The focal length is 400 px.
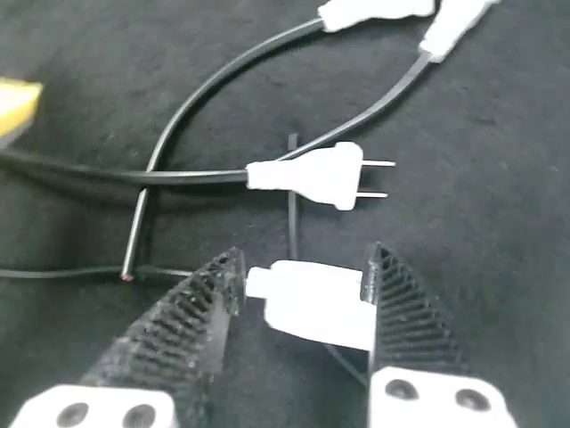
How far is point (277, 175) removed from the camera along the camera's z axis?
0.470ft

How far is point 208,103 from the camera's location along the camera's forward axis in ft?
0.501

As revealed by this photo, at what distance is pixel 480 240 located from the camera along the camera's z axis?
0.162 meters

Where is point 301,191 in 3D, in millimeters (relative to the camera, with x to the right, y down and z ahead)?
(8, -6, 146)

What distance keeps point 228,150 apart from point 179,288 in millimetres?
65

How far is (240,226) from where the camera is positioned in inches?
6.11

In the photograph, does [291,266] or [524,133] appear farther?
[524,133]

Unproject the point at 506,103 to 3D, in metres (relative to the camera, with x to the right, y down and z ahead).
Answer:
(0.089, -0.041, 0.160)

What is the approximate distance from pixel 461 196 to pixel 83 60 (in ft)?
0.502

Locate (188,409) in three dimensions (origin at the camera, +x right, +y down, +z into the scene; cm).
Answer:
(-1.8, 3.9, 7.9)

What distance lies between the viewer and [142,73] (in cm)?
15.1

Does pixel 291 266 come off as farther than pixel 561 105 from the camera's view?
No

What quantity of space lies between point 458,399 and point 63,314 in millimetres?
137

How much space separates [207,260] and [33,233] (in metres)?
0.065

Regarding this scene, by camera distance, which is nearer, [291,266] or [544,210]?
[291,266]

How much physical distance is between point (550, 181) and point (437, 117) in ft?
0.174

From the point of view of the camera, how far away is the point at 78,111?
150 millimetres

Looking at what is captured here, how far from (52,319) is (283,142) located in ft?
0.358

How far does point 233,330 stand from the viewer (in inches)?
6.16

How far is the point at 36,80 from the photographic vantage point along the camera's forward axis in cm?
14.9

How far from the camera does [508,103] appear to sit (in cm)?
16.0
